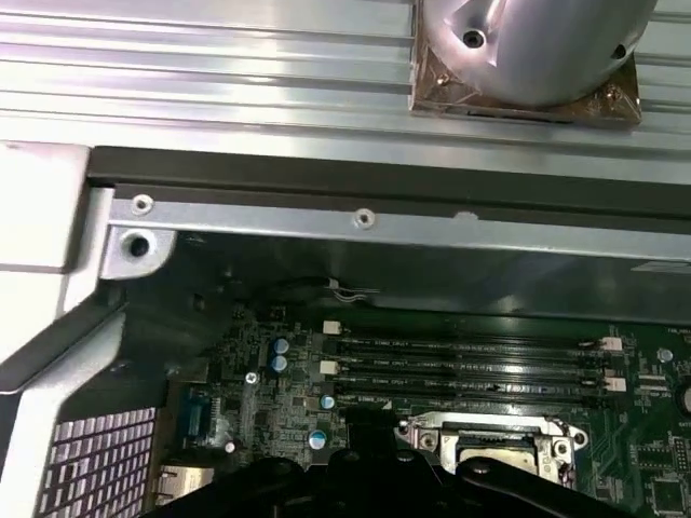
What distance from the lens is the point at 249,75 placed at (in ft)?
0.980

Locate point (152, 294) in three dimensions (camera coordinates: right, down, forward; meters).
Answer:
(-0.054, 0.008, 0.119)

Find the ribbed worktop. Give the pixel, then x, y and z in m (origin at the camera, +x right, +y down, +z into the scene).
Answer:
(215,66), at (-0.092, -0.140, 0.299)

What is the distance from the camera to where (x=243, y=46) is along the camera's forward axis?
30.5cm

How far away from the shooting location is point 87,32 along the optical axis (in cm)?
30.3

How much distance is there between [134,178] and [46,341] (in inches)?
1.60

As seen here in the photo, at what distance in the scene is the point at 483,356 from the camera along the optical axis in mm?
237

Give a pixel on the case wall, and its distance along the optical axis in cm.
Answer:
(367,215), 9.7 cm

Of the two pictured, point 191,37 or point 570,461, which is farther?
point 191,37

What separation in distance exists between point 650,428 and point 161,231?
0.266 metres

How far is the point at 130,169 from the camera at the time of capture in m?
0.097

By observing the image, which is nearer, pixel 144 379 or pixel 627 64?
pixel 144 379

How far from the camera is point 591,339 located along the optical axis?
9.26 inches

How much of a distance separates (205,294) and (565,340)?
0.642 ft

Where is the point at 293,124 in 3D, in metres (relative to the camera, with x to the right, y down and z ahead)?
(-0.035, -0.094, 0.288)

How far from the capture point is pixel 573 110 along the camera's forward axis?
294 millimetres

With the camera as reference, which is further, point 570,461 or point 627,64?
point 627,64

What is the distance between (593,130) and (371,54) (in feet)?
0.550

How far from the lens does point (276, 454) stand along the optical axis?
0.224m
